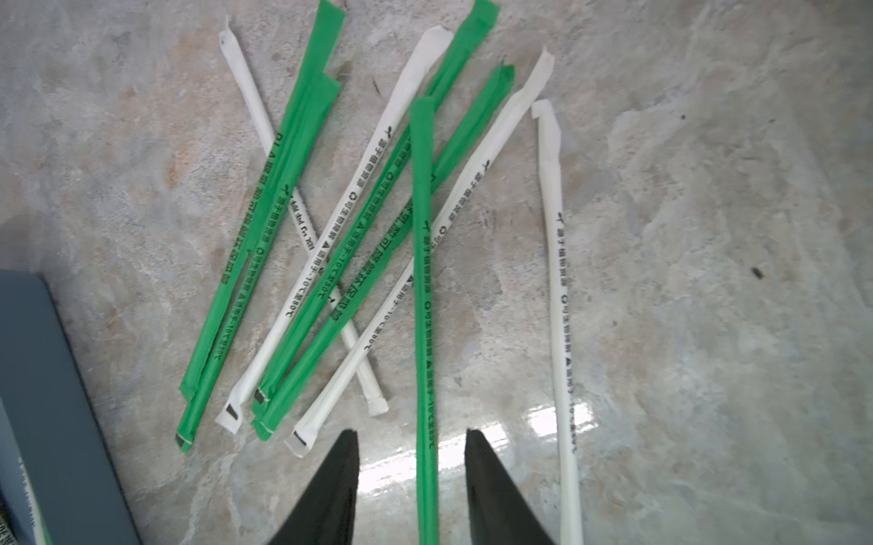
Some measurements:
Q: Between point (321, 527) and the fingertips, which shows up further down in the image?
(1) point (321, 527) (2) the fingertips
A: (1)
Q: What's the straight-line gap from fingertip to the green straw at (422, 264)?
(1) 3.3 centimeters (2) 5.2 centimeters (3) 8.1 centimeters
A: (3)
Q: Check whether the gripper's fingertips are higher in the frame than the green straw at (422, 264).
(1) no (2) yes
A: (1)
